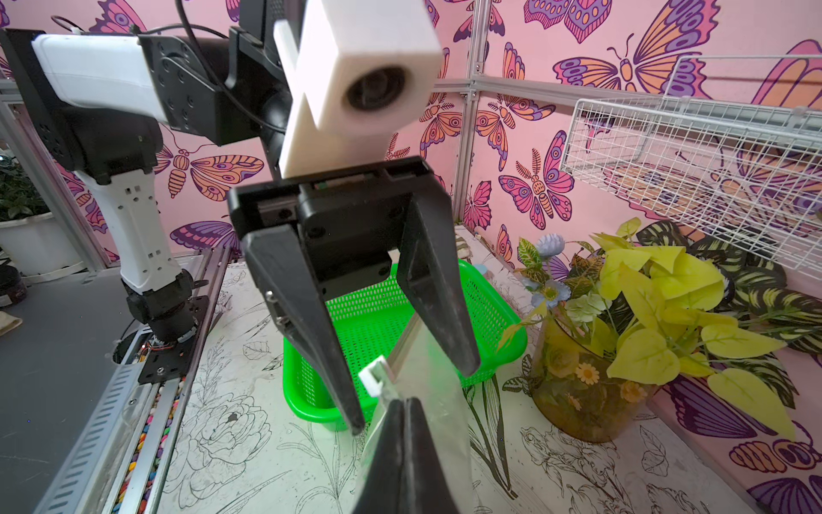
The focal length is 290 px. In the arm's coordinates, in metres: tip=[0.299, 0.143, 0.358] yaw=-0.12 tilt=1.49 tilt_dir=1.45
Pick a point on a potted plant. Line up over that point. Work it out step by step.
Potted plant: at (597, 370)
Where the gripper would land: below the picture
Offset right in the picture ~ 0.247 m
Offset up in the picture ~ 0.187 m
Picture right, in the arm's axes = (cos(yaw), sin(yaw)) = (cos(-0.12), sin(-0.12)) = (0.993, -0.120)
Picture up, in the arm's axes = (-sin(yaw), cos(yaw)) = (0.120, 0.993)
Move = offset right * picture right + offset up * picture up = 0.247 * (0.993, -0.120) + 0.187 * (0.120, 0.993) = (0.268, 0.156) m
New position = tip + move = (0.299, 0.143) + (0.268, 0.156) = (0.567, 0.299) m
Distance to move = sqrt(0.268**2 + 0.156**2) = 0.310 m
Lined up to begin with (within 0.02 m)? 0.310 >= 0.02, so no
